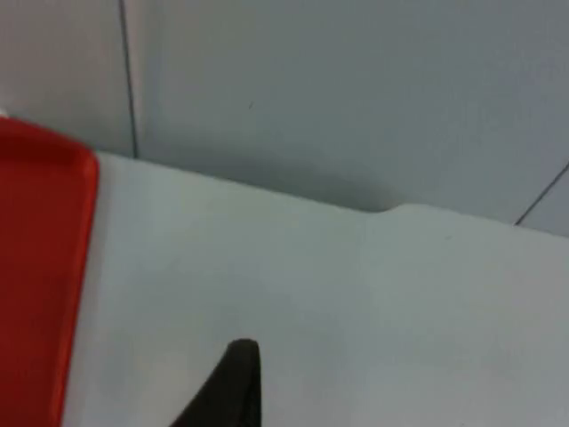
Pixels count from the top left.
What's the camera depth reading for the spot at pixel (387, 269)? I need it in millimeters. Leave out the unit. 512
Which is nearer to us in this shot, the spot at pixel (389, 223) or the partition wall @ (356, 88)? partition wall @ (356, 88)
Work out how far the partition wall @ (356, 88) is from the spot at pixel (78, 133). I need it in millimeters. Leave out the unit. 280
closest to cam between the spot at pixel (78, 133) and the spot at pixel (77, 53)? spot at pixel (77, 53)
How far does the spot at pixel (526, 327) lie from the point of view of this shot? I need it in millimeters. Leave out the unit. 500
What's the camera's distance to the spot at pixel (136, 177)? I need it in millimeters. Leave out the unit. 523
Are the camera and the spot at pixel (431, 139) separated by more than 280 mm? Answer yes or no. yes
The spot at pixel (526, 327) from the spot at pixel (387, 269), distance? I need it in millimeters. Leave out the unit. 135
